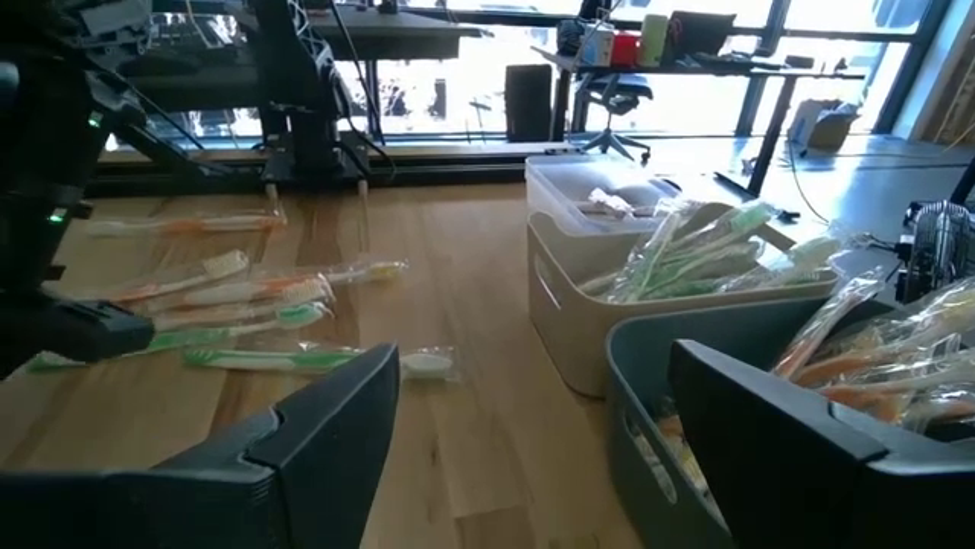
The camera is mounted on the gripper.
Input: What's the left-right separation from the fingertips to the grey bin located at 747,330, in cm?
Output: 14.0 centimetres right.
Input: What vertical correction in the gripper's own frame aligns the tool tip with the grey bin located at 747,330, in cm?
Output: 8.0 centimetres down.
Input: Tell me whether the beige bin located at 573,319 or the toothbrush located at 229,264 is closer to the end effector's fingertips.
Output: The beige bin.
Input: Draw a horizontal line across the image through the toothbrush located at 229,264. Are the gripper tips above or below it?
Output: Below.
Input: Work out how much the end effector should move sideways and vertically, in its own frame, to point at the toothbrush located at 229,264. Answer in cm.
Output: 24.5 centimetres left and 8.7 centimetres down.
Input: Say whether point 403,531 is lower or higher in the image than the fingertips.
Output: Lower.
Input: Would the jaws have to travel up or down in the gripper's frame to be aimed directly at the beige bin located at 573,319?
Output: Down.
